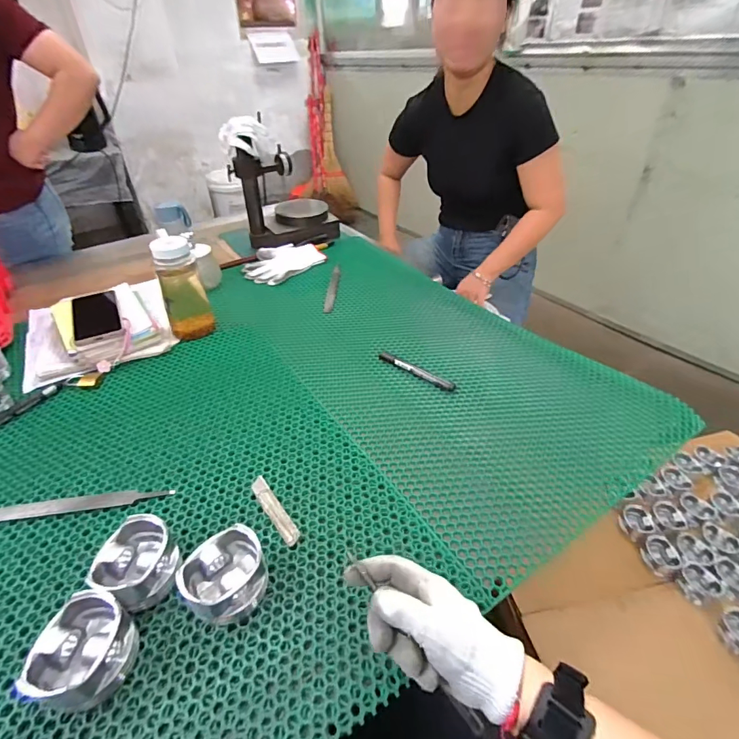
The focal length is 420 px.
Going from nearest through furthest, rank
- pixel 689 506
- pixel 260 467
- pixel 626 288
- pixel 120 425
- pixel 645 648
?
pixel 260 467
pixel 120 425
pixel 645 648
pixel 689 506
pixel 626 288

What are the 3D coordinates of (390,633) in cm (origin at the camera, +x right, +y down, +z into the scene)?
(1.6, 21.4, 34.3)

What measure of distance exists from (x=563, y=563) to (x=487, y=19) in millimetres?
1193

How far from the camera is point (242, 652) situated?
37.6 centimetres

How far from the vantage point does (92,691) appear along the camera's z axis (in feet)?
1.104

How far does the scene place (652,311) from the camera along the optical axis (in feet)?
6.536

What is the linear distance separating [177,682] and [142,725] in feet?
0.111

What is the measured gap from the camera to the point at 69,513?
1.601 feet

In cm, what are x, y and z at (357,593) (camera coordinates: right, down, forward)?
(-1.2, 21.9, 41.3)

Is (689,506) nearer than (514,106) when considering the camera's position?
No

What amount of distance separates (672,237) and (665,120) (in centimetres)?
45.3

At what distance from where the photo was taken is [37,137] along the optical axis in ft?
3.114

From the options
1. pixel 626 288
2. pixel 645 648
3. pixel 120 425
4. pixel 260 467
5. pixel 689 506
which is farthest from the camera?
pixel 626 288

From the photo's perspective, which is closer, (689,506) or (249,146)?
(249,146)

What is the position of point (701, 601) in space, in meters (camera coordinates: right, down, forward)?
(0.697, 0.487, 0.904)

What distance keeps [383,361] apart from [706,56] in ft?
5.483

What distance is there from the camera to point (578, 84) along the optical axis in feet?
5.861

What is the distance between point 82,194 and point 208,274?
140.5 cm

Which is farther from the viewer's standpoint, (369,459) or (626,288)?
(626,288)

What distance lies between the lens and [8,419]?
603 millimetres

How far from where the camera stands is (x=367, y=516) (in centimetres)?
48.1

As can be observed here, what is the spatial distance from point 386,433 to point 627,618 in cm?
79.3

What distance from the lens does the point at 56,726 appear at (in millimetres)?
337
